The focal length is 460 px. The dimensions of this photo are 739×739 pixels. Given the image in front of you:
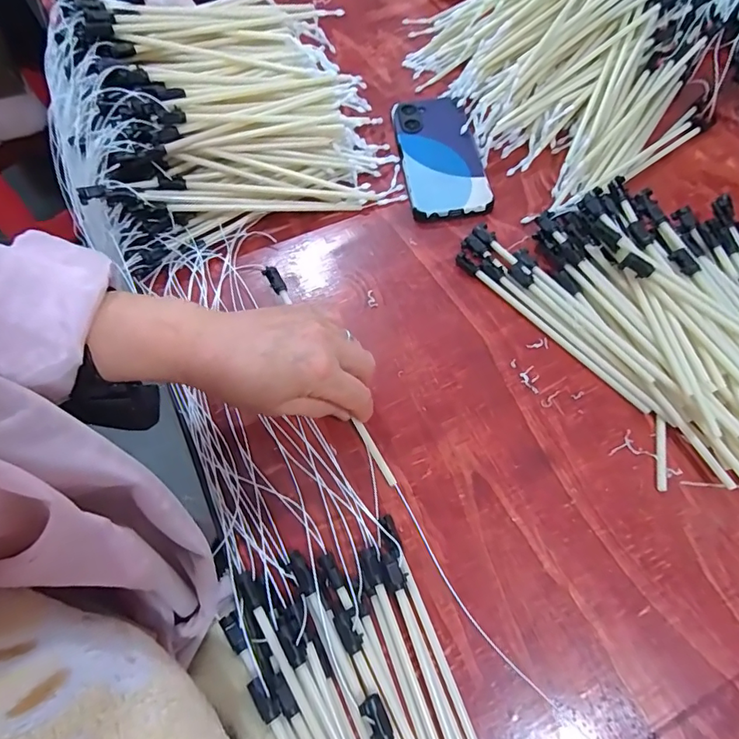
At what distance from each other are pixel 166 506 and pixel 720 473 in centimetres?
35.7

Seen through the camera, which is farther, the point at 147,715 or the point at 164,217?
the point at 164,217

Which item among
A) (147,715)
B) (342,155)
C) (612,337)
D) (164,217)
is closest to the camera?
(147,715)

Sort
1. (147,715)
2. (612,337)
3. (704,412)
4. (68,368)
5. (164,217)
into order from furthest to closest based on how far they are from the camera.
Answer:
(164,217) > (612,337) > (704,412) > (68,368) > (147,715)

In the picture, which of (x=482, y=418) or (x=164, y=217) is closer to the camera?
(x=482, y=418)

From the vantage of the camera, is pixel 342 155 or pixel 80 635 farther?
pixel 342 155

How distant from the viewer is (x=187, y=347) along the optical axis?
274 mm

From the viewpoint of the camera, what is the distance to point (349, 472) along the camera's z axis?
0.34 m

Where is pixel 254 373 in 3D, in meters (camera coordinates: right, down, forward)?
(-0.070, 0.002, 0.281)

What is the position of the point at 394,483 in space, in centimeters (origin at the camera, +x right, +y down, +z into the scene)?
(1.8, 8.3, 33.8)

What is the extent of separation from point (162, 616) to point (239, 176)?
371mm

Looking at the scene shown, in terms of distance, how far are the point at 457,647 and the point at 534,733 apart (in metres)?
0.06

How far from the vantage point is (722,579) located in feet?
1.00

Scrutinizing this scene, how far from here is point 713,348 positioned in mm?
340

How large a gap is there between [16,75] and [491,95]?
101.4cm

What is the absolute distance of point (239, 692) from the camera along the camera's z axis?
0.27 meters

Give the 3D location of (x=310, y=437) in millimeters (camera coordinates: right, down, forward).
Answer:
(-45, 52, 353)

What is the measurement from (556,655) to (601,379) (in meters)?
0.20

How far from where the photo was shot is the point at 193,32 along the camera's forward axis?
0.45 meters

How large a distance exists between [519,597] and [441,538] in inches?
2.42

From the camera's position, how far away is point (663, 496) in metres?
0.33

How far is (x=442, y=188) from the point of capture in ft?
1.48

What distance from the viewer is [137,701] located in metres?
0.17
